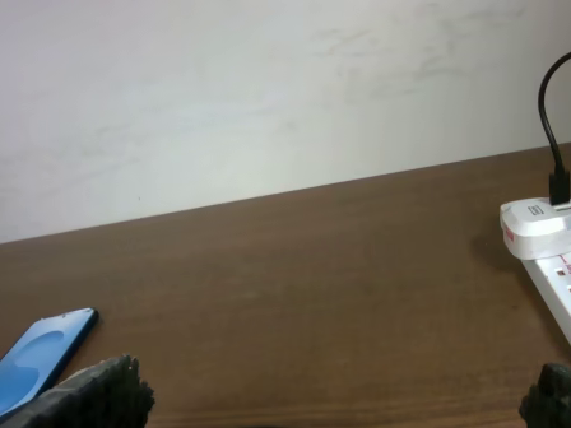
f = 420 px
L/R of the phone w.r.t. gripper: Left
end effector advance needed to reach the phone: 21 centimetres
